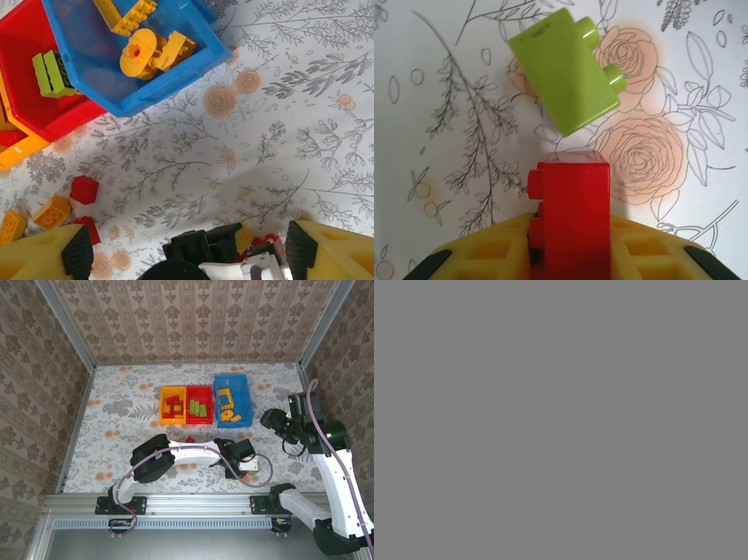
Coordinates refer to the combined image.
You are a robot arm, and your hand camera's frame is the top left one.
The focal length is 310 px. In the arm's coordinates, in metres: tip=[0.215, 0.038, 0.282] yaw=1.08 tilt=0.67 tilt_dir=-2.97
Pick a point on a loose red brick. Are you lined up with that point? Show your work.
Loose red brick: at (84, 189)
Where the gripper would land if lowered straight down: (296, 165)
Offset right in the picture: about -0.282 m
Offset up in the picture: about -0.037 m
Picture right, in the arm's axes = (cos(yaw), sin(yaw)) = (cos(1.08), sin(1.08)) = (0.471, 0.882)
Picture up, in the arm's axes = (-sin(yaw), cos(yaw)) = (-0.882, 0.471)
Move = offset right * picture right + offset up * picture up = -0.282 * (0.471, 0.882) + (-0.037) * (-0.882, 0.471) = (-0.100, -0.266) m
Goal = tip + move = (0.215, 0.038) + (-0.100, -0.266) = (0.115, -0.228) m
Distance to move = sqrt((-0.100)^2 + (-0.266)^2) = 0.284 m
Lined up (within 0.02 m)? 0.284 >= 0.02, so no
